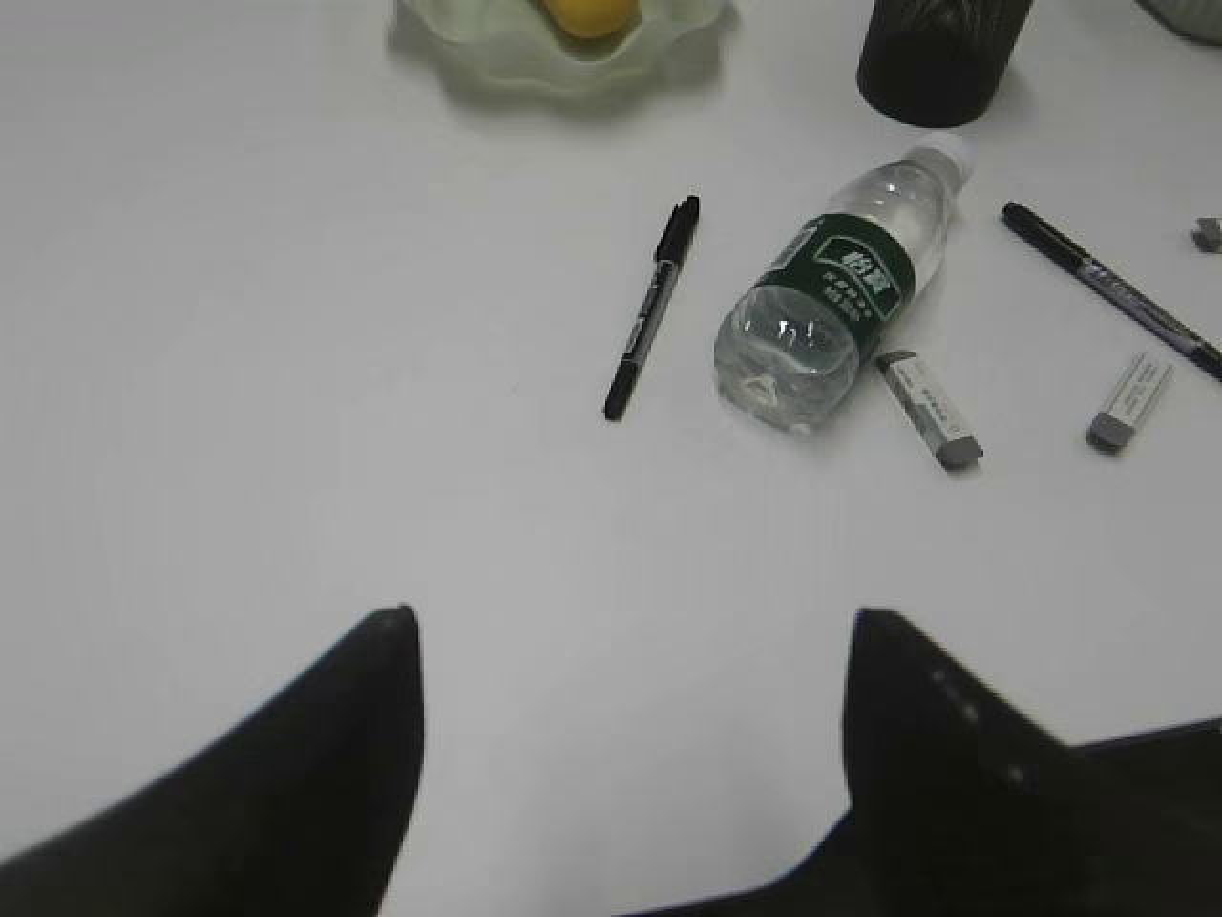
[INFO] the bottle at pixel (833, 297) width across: 2.2 in
